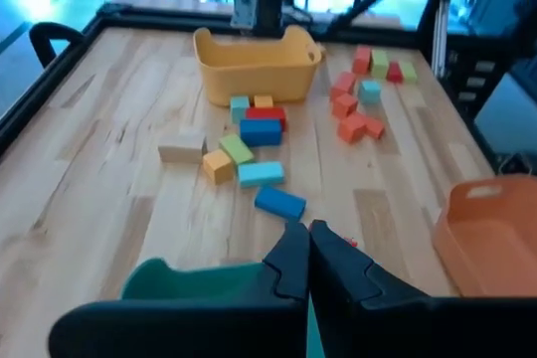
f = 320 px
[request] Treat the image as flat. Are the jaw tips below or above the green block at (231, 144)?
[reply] Below
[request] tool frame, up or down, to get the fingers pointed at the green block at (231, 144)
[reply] down
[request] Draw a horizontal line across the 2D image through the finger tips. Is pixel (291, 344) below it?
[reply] Yes
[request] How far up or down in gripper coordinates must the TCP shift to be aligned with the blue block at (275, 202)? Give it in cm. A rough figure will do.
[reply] down: 11
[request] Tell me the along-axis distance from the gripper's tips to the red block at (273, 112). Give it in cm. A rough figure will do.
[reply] 42
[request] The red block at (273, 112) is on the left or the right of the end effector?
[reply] left
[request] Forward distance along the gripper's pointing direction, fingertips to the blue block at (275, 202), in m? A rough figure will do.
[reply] 0.28
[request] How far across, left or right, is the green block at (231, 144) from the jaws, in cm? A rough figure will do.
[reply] left: 8
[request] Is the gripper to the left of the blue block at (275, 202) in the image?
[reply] No
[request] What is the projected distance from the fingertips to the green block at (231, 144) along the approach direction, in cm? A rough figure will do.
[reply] 36
